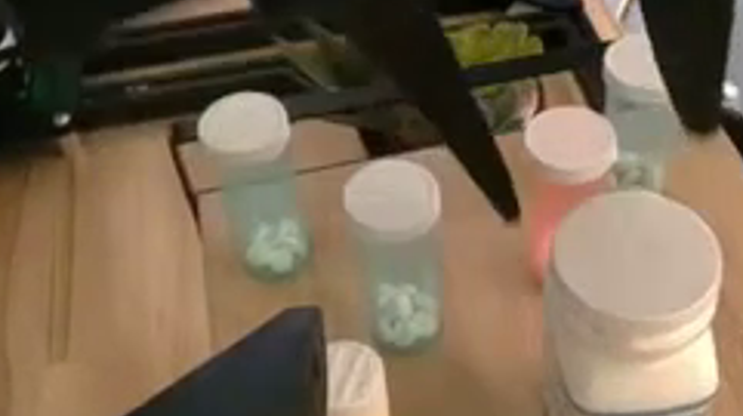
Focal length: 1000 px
> How long would a straight line from the white bottle at [633, 278] to the cap at [571, 137] be?
Around 7.8 cm, point to point.
> How much is the width of the cap at [571, 137]?
Probably around 2.6 cm.
> How much distance separates the camera from the white bottle at [633, 278]?
It's roughly 22.4 cm from the lens.
> Depth of the cap at [571, 137] from the viewer?
Roughly 29.3 cm from the viewpoint.
